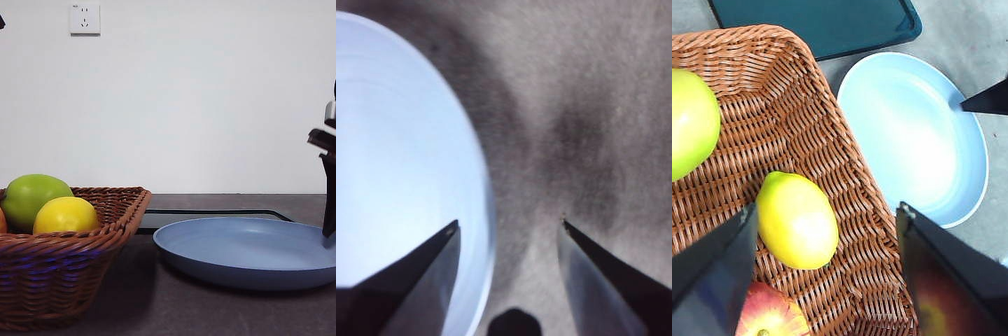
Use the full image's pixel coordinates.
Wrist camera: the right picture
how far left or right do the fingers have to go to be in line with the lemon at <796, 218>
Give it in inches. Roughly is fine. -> 1 inch left
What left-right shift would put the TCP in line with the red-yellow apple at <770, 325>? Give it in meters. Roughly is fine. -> 0.03 meters left
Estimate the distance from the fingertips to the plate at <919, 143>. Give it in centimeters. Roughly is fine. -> 35 centimeters
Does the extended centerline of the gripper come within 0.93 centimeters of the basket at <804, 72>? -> no
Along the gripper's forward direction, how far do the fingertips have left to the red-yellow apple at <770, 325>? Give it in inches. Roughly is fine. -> 3 inches
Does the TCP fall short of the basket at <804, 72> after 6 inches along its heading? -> yes
